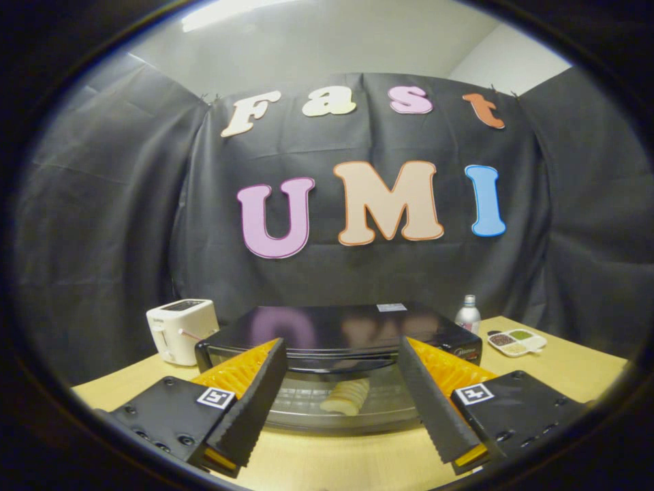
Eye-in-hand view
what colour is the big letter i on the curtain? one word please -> blue
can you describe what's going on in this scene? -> a two-fingered gripper with orange inner parts is facing a black oven-like appliance on a light wooden table. a small white appliance sits to the left, and a bottle and a divided tray are on the right. black curtains hang behind it all, with colourful letters spelling "fast umi".
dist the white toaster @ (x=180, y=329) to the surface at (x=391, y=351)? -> About 42.6 cm.
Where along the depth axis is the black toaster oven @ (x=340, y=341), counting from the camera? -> About 21.6 cm.
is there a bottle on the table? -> yes, a small one on the right
